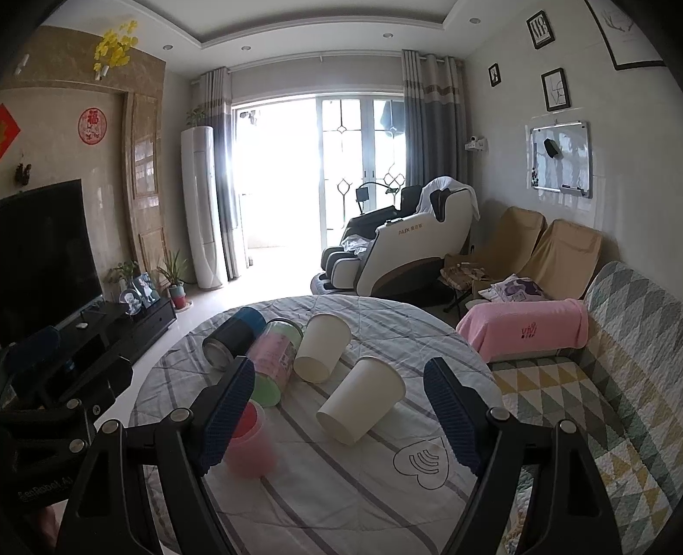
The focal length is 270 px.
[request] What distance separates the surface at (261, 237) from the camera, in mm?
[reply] 3358 millimetres
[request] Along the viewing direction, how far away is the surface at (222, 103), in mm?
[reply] 2215 millimetres
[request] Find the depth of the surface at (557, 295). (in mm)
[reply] 1055 millimetres
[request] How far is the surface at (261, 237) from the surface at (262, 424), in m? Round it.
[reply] 3.37 metres
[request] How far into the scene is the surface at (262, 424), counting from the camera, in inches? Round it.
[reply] 8 inches
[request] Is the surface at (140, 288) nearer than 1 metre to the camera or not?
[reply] no
